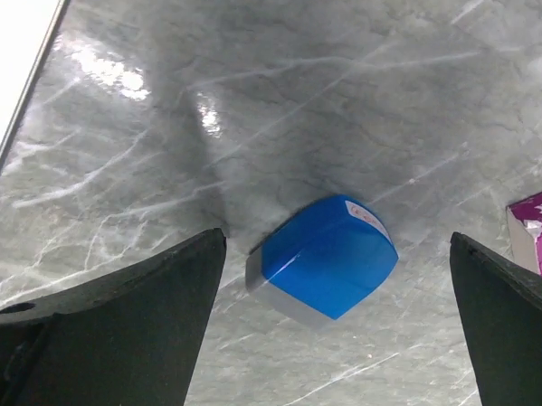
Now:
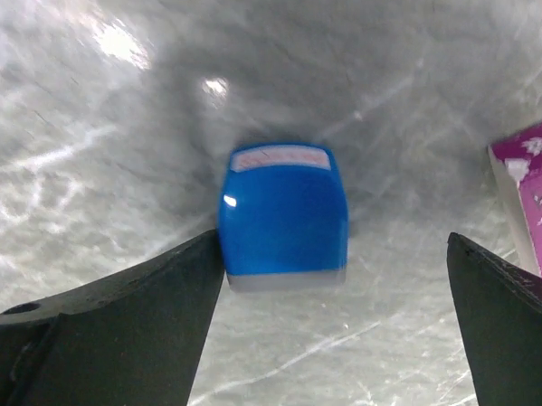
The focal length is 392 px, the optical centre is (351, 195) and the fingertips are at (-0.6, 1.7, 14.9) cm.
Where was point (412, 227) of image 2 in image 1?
[439, 270]
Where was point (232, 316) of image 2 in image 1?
[273, 346]
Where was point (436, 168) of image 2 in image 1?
[465, 222]
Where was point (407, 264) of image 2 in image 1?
[430, 301]
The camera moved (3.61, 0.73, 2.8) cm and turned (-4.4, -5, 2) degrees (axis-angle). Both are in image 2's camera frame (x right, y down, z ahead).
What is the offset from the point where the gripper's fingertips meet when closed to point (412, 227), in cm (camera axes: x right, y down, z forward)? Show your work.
Match in image 1: (439, 270)
Lens distortion: small
Corrected for the turn = (439, 270) rotated by (4.4, 5, -2) degrees = (477, 237)
Shift in x = 477 - 412 = 65 px
Pixels from centre = 477 - 351 = 126 px
Depth = (focal length · move right - pixels from centre · move ahead) / shift = (392 · 3.61 - 126 · 2.8) / 65 = (1415.12 - 352.8) / 65 = 1062.32 / 65 = 16.3 cm
Right of the camera = (x - centre x) · depth / focal length = (412 - 351) · 16.3 / 392 = 2.5 cm
Down from the camera = (y - centre y) · depth / focal length = (227 - 195) · 16.3 / 392 = 1.3 cm
From the fingertips = (right, down, depth) - fingertips = (2.5, 1.3, 16.3) - (-0.6, 1.7, 14.9) = (3.1, -0.4, 1.4) cm
Is that point where the fingertips would close? maybe
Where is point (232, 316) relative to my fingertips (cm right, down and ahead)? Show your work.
Match in image 1: (273, 346)
Lens distortion: small
Corrected for the turn = (273, 346) rotated by (4.4, 5, -2) degrees = (314, 313)
Shift in x = 314 - 232 = 82 px
Pixels from centre = 314 - 351 = -37 px
Depth = (focal length · move right - pixels from centre · move ahead) / shift = (392 · 3.61 - (-37) · 2.8) / 82 = (1415.12 - (-103.6)) / 82 = 1518.72 / 82 = 18.5 cm
Right of the camera = (x - centre x) · depth / focal length = (232 - 351) · 18.5 / 392 = -5.6 cm
Down from the camera = (y - centre y) · depth / focal length = (316 - 195) · 18.5 / 392 = 5.7 cm
From the fingertips = (right, down, depth) - fingertips = (-5.6, 5.7, 18.5) - (-0.6, 1.7, 14.9) = (-5.0, 4.0, 3.6) cm
Is that point where the fingertips would close? no
